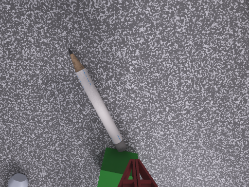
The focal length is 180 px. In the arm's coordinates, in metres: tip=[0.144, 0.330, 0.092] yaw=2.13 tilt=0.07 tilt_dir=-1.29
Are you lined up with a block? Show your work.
Block: at (114, 167)
Going straight down, the gripper lands at: (134, 137)
Gap right in the image ~ -0.015 m
Gap up in the image ~ -0.013 m
Image right, in the arm's axes = (cos(yaw), sin(yaw)) = (cos(2.13), sin(2.13)) = (-0.531, 0.848)
Image up, in the arm's axes = (-sin(yaw), cos(yaw)) = (-0.848, -0.531)
Move = gap right * image right + gap up * image up = -0.015 * (-0.531, 0.848) + (-0.013) * (-0.848, -0.531) = (0.019, -0.006) m
New position = tip + move = (0.144, 0.330) + (0.019, -0.006) = (0.163, 0.324) m
Distance to move = sqrt(0.019**2 + (-0.006)**2) = 0.01992 m
Lined up (within 0.02 m)? 0.01992 < 0.02, so yes
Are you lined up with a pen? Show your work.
Pen: at (98, 103)
Going straight down, the gripper lands at: (134, 137)
Gap right in the image ~ -0.031 m
Gap up in the image ~ 0.036 m
Image right, in the arm's axes = (cos(yaw), sin(yaw)) = (cos(2.13), sin(2.13)) = (-0.531, 0.848)
Image up, in the arm's axes = (-sin(yaw), cos(yaw)) = (-0.848, -0.531)
Move = gap right * image right + gap up * image up = -0.031 * (-0.531, 0.848) + 0.036 * (-0.848, -0.531) = (-0.014, -0.045) m
New position = tip + move = (0.144, 0.330) + (-0.014, -0.045) = (0.130, 0.285) m
Distance to move = sqrt((-0.014)**2 + (-0.045)**2) = 0.047 m
Lined up (within 0.02 m)? 0.047 >= 0.02, so no
